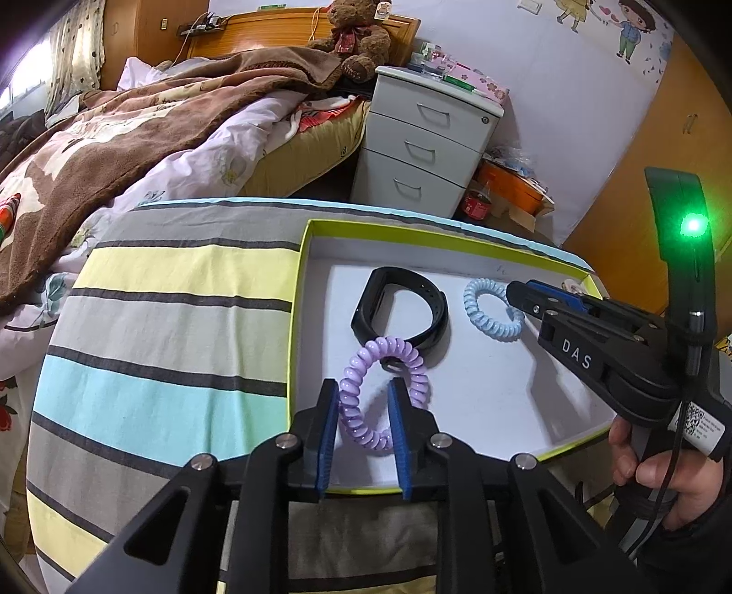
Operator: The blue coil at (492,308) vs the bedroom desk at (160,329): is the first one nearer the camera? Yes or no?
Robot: No.
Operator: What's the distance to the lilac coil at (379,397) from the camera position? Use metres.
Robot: 0.146
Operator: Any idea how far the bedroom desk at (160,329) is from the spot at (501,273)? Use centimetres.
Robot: 25.9
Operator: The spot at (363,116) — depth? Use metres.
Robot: 0.766
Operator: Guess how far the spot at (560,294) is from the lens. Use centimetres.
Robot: 15.8
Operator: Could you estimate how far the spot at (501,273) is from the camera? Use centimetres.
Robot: 21.9
